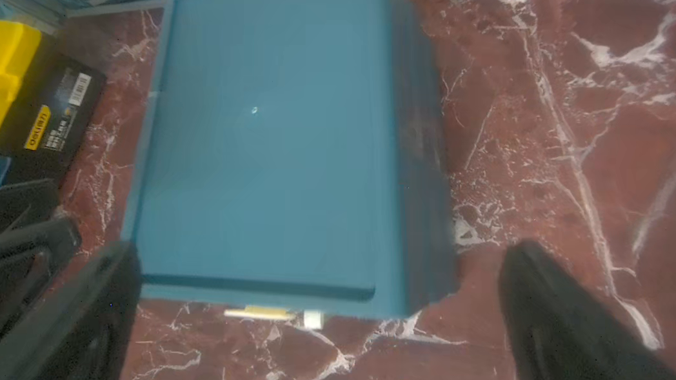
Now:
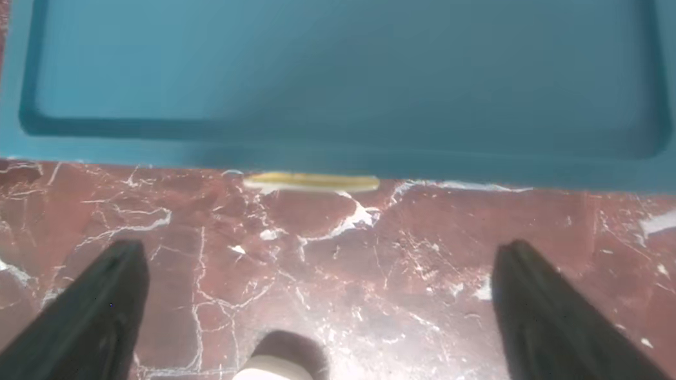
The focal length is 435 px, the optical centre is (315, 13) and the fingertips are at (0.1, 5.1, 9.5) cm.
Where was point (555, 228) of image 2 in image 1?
[485, 378]
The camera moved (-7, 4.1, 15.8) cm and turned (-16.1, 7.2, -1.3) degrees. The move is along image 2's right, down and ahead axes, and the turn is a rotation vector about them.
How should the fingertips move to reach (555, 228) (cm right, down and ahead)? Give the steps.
Same point in image 1: (485, 378)
Lens distortion: small
Corrected for the turn = (485, 378) rotated by (16.1, -7.2, 1.3) degrees = (397, 200)
Shift in x = 397 - 555 = -158 px
Pixels from centre = 397 - 315 = 82 px
Depth = (focal length * move right - pixels from centre * move ahead) / shift = (435 * (-7) - 82 * 15.8) / (-158) = (-3045 - 1295.6) / (-158) = -4340.6 / (-158) = 27.5 cm
Right of the camera ~ 15.2 cm
Down from the camera ~ 12.7 cm
Offset = (right, down, depth) - fingertips = (15.2, 12.7, 27.5) - (0.1, 5.1, 9.5) = (15.1, 7.6, 18.0) cm
Would closing now pinch that exact spot? no
